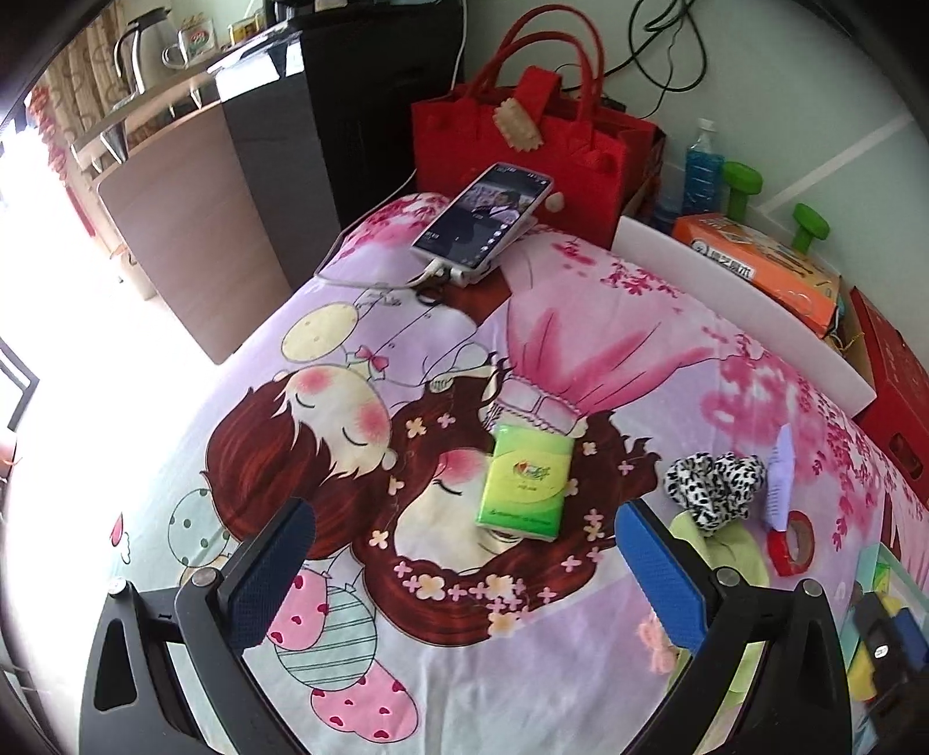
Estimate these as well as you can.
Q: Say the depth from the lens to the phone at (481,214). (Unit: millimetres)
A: 318 mm
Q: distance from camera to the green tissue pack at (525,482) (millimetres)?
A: 201 mm
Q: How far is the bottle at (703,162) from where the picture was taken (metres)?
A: 0.372 m
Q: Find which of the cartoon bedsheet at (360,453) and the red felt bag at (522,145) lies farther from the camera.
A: the red felt bag
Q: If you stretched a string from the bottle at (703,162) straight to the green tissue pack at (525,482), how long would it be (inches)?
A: 22.4 in
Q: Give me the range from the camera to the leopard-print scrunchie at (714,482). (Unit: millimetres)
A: 193 mm
